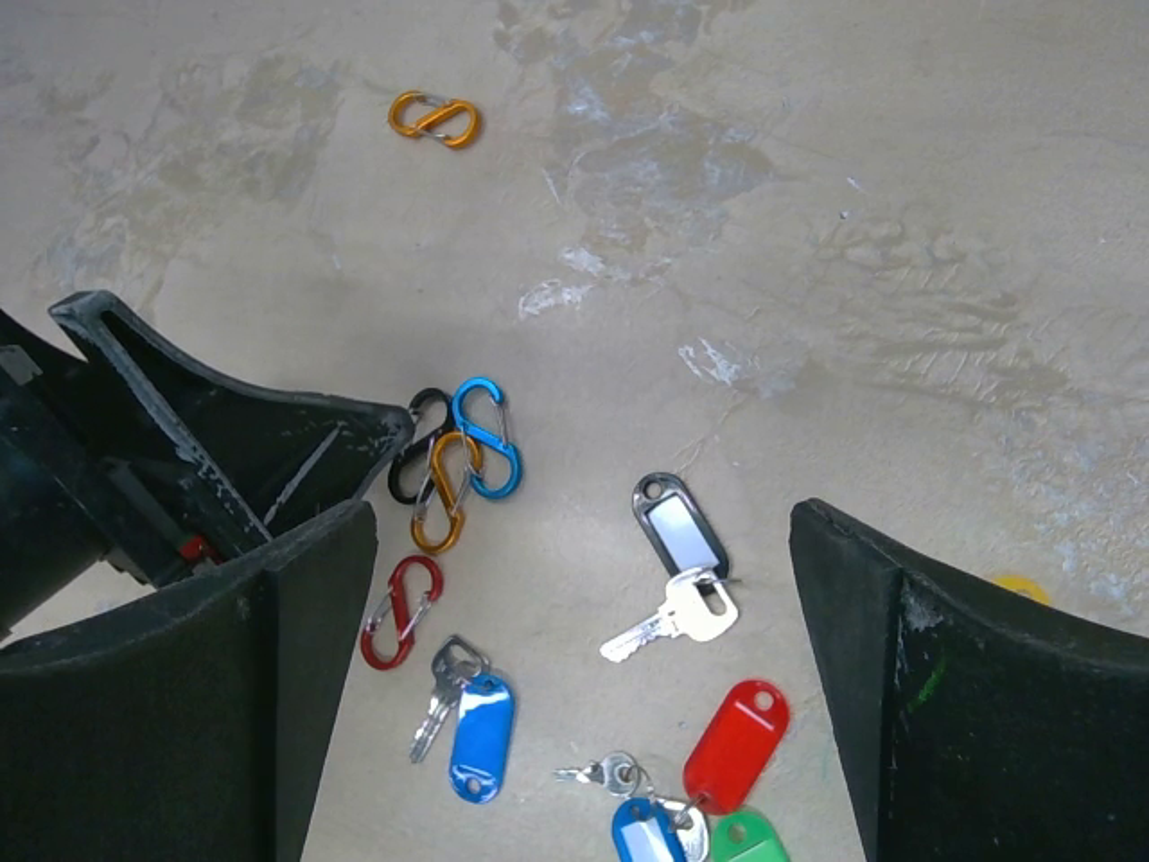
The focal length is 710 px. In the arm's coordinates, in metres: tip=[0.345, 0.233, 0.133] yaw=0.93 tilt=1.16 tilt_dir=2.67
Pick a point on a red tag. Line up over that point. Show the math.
Red tag: at (740, 740)
Where the gripper would land: (701, 552)
Error right in the image ~ 0.010 m
Error up in the image ~ -0.064 m
Image right, in the arm's axes = (cos(yaw), sin(yaw)) = (cos(0.93), sin(0.93)) = (0.598, 0.802)
Image up, in the arm's axes = (-sin(yaw), cos(yaw)) = (-0.802, 0.598)
Move = error right * image right + error up * image up = 0.010 * (0.598, 0.802) + (-0.064) * (-0.802, 0.598) = (0.057, -0.030) m
Goal = tip + move = (0.345, 0.233) + (0.057, -0.030) = (0.402, 0.203) m
Length of the move = sqrt(0.057**2 + (-0.030)**2) = 0.064 m
Lined up to begin with (within 0.02 m)? 0.064 >= 0.02, so no
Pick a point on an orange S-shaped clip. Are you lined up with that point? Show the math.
Orange S-shaped clip: at (449, 108)
Where the gripper would land: (701, 552)
Error right in the image ~ -0.107 m
Error up in the image ~ 0.208 m
Image right, in the arm's axes = (cos(yaw), sin(yaw)) = (cos(0.93), sin(0.93)) = (0.598, 0.802)
Image up, in the arm's axes = (-sin(yaw), cos(yaw)) = (-0.802, 0.598)
Move = error right * image right + error up * image up = -0.107 * (0.598, 0.802) + 0.208 * (-0.802, 0.598) = (-0.231, 0.039) m
Goal = tip + move = (0.345, 0.233) + (-0.231, 0.039) = (0.114, 0.272) m
Length of the move = sqrt((-0.231)**2 + 0.039**2) = 0.234 m
Lined up (within 0.02 m)? 0.234 >= 0.02, so no
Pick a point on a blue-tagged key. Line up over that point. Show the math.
Blue-tagged key: at (476, 771)
Where the gripper would land: (701, 552)
Error right in the image ~ -0.092 m
Error up in the image ~ -0.080 m
Image right, in the arm's axes = (cos(yaw), sin(yaw)) = (cos(0.93), sin(0.93)) = (0.598, 0.802)
Image up, in the arm's axes = (-sin(yaw), cos(yaw)) = (-0.802, 0.598)
Move = error right * image right + error up * image up = -0.092 * (0.598, 0.802) + (-0.080) * (-0.802, 0.598) = (0.009, -0.122) m
Goal = tip + move = (0.345, 0.233) + (0.009, -0.122) = (0.354, 0.111) m
Length of the move = sqrt(0.009**2 + (-0.122)**2) = 0.122 m
Lined up to begin with (within 0.02 m)? 0.122 >= 0.02, so no
